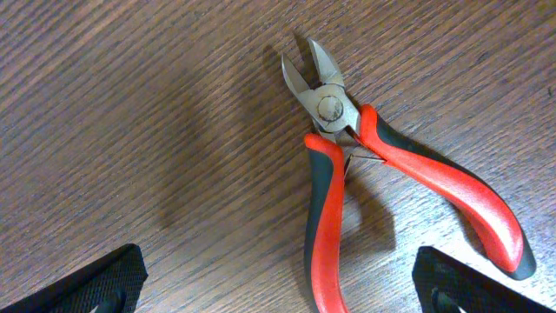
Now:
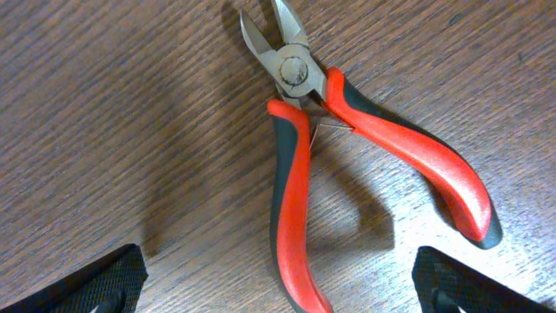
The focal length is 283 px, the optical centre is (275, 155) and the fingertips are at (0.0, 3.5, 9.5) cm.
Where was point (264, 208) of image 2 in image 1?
[298, 231]
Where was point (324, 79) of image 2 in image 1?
[358, 115]
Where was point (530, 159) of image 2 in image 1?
out of view
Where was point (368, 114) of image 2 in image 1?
[400, 148]
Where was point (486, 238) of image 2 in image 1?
[518, 269]
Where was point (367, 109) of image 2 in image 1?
[399, 144]
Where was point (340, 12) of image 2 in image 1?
[372, 52]
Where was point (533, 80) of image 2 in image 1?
out of view
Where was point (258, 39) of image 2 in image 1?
[297, 80]
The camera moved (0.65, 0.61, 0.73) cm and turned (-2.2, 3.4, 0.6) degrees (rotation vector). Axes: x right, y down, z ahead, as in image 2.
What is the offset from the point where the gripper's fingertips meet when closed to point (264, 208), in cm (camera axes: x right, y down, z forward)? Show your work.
In image 1: (298, 231)
Lens distortion: small
Corrected for the turn = (298, 231) rotated by (2.2, -3.4, -0.6) degrees = (282, 219)
Shift in x = 282 − 264 = 18 px
Pixels from centre = 282 − 275 = 7 px
Depth = (focal length × move right − pixels from centre × move ahead) / shift = (283 × 0.65 − 7 × 0.73) / 18 = (183.95 − 5.11) / 18 = 178.84 / 18 = 9.9 cm
Right of the camera = (x − centre x) × depth / focal length = (264 − 275) × 9.9 / 283 = -0.4 cm
Down from the camera = (y − centre y) × depth / focal length = (208 − 155) × 9.9 / 283 = 1.9 cm
Offset = (right, down, depth) − fingertips = (-0.4, 1.9, 9.9) − (0.0, 3.5, 9.5) = (-0.4, -1.6, 0.4) cm
Is that point where the fingertips would close? maybe
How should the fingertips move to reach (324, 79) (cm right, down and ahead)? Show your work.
In image 1: (358, 115)
Lens distortion: small
Corrected for the turn = (358, 115) rotated by (2.2, -3.4, -0.6) degrees = (340, 104)
Shift in y = 104 − 79 = 25 px
Pixels from centre = 104 − 155 = -51 px
Depth = (focal length × move down − pixels from centre × move ahead) / shift = (283 × 0.61 − (-51) × 0.73) / 25 = (172.63 − (-37.23)) / 25 = 209.86 / 25 = 8.4 cm
Right of the camera = (x − centre x) × depth / focal length = (324 − 275) × 8.4 / 283 = 1.5 cm
Down from the camera = (y − centre y) × depth / focal length = (79 − 155) × 8.4 / 283 = -2.3 cm
Offset = (right, down, depth) − fingertips = (1.5, -2.3, 8.4) − (0.0, 3.5, 9.5) = (1.5, -5.8, -1.1) cm
Is that point where the fingertips would close? no
